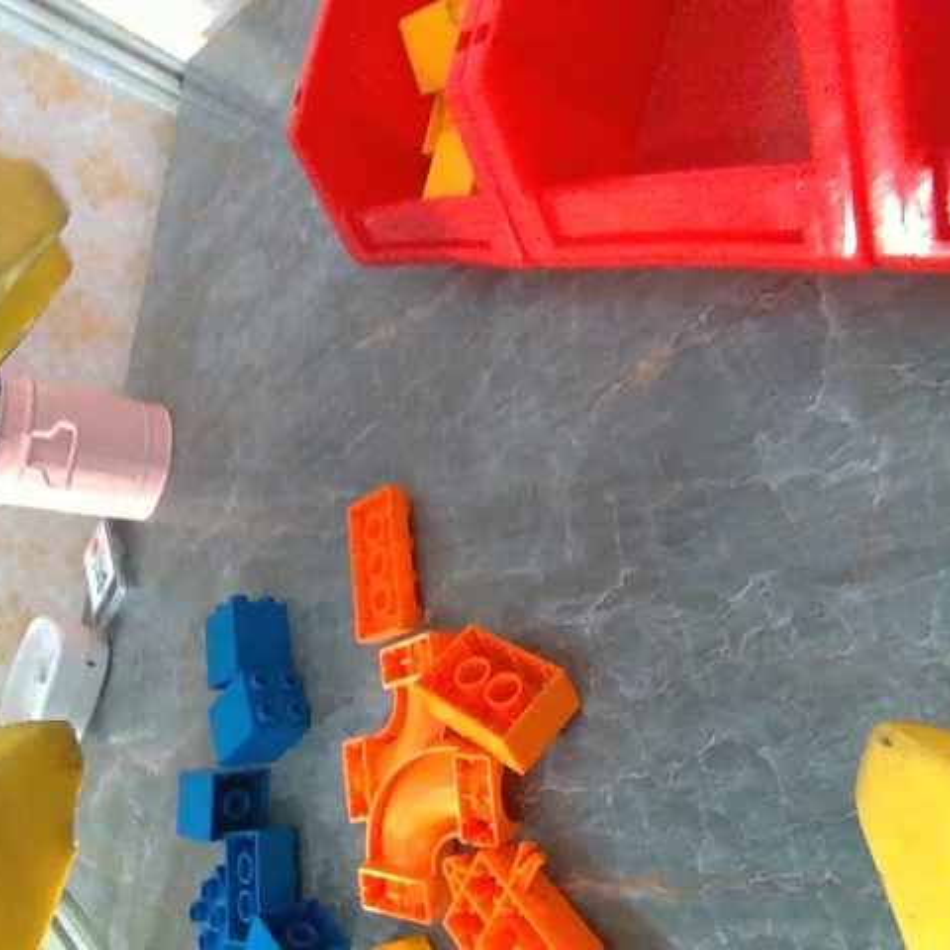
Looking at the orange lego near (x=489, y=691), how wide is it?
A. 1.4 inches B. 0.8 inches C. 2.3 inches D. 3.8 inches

A

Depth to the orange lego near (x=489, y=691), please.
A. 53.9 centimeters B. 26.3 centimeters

B

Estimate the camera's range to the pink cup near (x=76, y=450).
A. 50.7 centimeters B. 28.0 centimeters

A

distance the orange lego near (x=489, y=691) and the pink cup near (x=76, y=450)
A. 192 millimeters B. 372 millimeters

B

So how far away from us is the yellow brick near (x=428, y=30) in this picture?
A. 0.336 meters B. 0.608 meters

A

